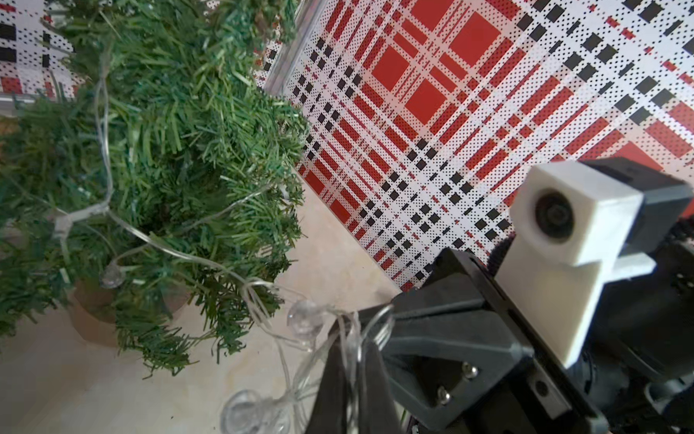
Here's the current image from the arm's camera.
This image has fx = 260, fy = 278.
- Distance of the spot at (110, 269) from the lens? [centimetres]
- 19.7 cm.
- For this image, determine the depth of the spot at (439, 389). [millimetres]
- 131 mm.
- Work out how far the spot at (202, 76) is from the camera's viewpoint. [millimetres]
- 160 mm.
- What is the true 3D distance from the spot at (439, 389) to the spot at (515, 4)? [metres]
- 0.633 m.
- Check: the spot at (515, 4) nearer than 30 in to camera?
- Yes.
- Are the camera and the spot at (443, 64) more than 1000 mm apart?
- No.
